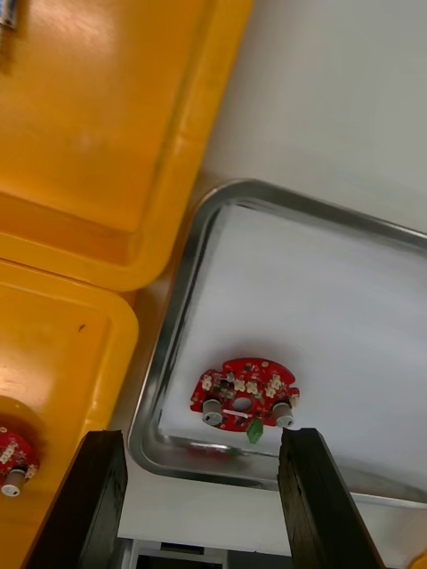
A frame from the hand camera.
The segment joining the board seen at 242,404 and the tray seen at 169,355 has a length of 8.7 centimeters.
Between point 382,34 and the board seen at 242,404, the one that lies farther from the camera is the board seen at 242,404.
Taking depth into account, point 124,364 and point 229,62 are 17.9 centimeters apart.
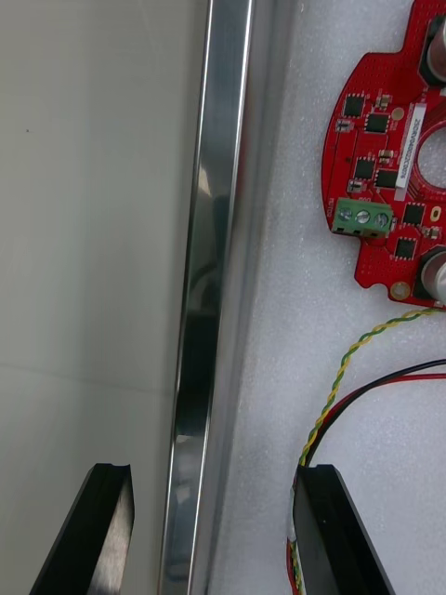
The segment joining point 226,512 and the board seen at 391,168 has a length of 14.1 centimeters.
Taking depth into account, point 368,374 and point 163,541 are 9.2 centimeters apart.
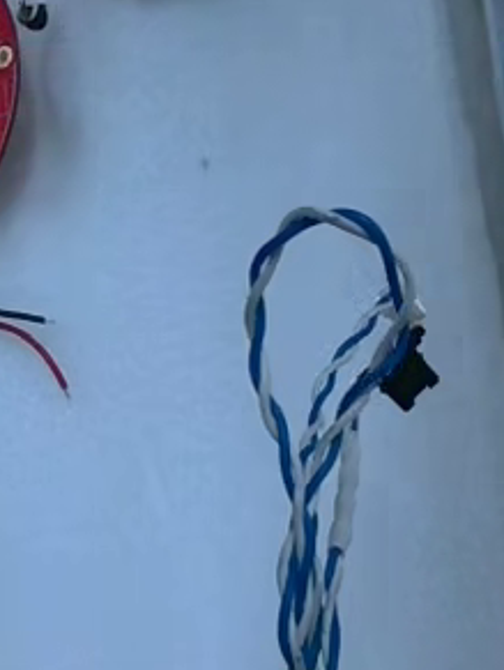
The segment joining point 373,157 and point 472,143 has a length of 2.6 centimeters.
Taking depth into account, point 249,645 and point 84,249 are 11.8 centimeters apart.
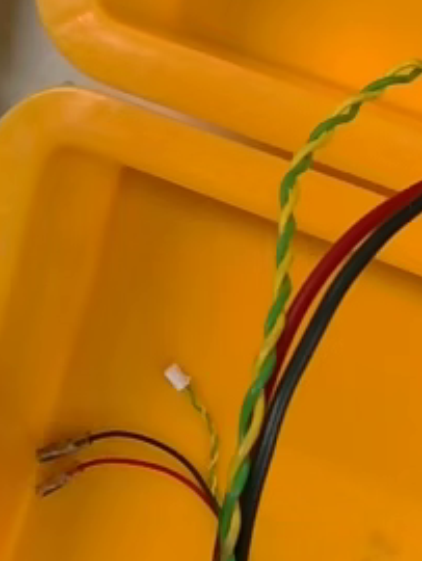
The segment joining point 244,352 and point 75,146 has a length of 10.0 centimeters.
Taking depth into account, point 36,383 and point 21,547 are 7.7 centimeters apart.
